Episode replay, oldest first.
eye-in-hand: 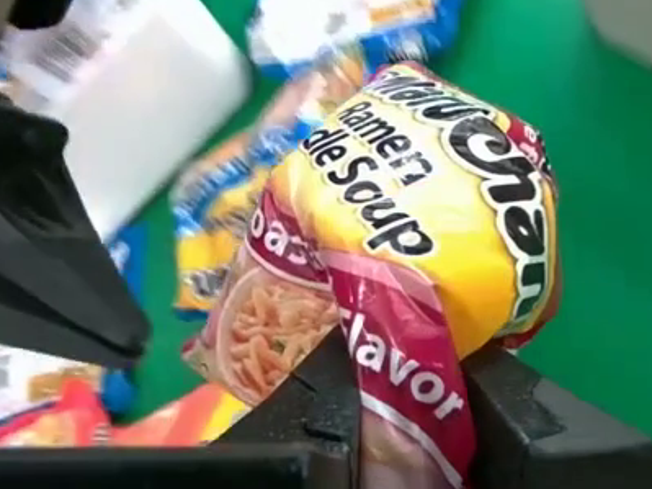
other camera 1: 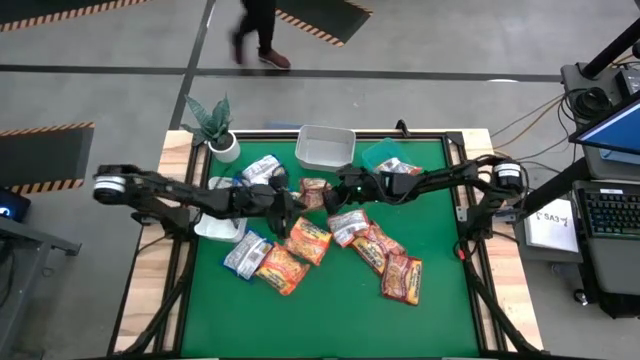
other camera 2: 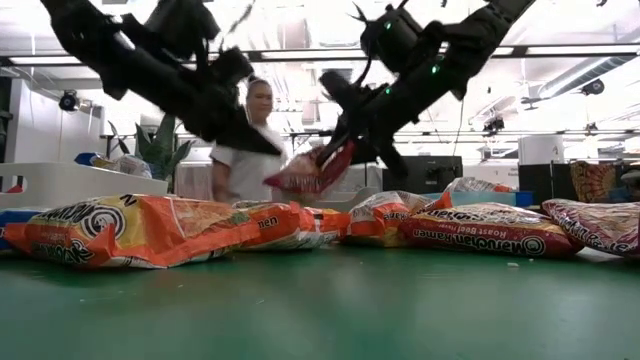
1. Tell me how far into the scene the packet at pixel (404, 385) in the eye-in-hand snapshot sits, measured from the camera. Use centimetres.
7.2 cm
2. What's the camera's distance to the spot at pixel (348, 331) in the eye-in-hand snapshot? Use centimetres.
7.7 cm
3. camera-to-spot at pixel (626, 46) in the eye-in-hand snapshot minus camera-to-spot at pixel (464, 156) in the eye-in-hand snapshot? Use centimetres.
10.7 cm
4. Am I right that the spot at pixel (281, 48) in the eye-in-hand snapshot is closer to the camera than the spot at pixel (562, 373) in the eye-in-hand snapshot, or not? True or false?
false
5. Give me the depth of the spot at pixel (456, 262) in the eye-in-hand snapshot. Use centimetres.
7.9 cm
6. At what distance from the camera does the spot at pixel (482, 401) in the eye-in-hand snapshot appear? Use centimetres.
7.1 cm
